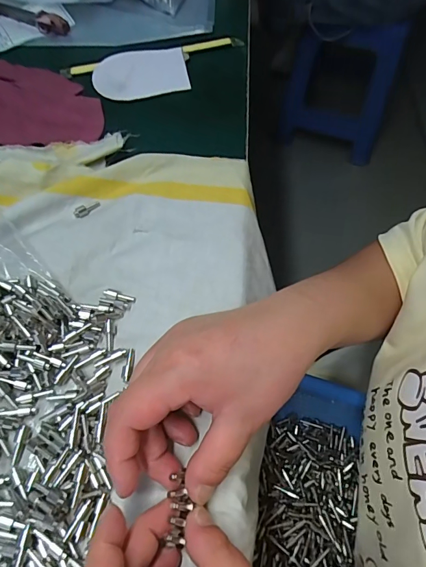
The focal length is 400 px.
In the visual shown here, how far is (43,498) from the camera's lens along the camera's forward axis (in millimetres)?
217

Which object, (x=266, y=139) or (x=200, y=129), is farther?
(x=266, y=139)

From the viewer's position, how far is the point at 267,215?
1.73 m

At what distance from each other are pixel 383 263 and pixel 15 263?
27.8 centimetres

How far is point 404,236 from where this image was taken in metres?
0.31

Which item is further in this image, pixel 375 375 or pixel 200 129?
pixel 200 129

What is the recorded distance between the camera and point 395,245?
0.31 metres

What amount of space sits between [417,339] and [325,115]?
50.39 inches

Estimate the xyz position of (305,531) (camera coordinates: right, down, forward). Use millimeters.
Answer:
(79, 212, 338)

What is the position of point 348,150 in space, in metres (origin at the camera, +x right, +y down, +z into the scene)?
(0.506, -0.497, 1.478)

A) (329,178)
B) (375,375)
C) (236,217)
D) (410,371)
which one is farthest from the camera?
(329,178)

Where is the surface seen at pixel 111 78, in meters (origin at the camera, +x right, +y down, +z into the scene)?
(-0.106, -0.215, 0.413)

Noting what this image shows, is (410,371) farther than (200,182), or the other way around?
(200,182)

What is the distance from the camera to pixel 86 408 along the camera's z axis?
0.800 ft

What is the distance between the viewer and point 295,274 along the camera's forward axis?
190.0 centimetres

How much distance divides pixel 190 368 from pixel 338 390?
195 mm

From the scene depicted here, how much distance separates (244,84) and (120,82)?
129 mm

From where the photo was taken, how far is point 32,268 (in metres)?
0.29

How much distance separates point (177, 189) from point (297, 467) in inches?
10.62

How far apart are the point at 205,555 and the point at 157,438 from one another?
0.06 m

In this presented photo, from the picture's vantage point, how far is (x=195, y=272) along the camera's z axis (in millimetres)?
296

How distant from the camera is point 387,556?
22.9 cm

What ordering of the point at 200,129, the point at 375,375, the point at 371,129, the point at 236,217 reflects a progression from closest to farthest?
1. the point at 375,375
2. the point at 236,217
3. the point at 200,129
4. the point at 371,129
